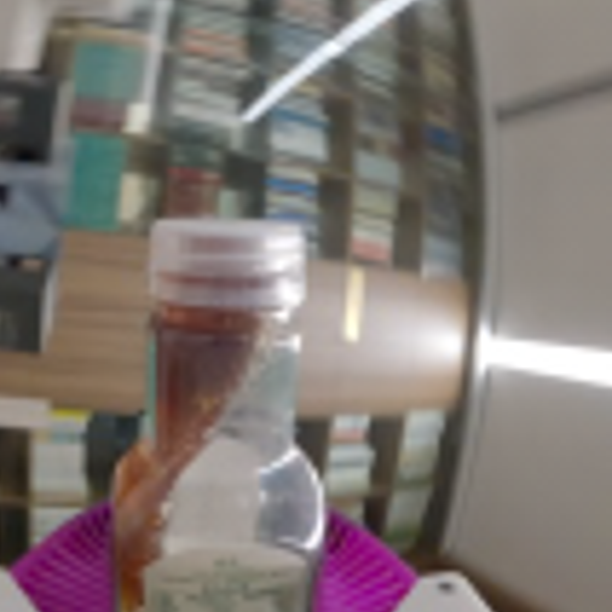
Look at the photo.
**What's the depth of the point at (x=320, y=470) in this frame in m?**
2.60

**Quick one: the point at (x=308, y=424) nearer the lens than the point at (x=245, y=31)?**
No

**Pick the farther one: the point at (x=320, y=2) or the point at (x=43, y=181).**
point at (x=320, y=2)

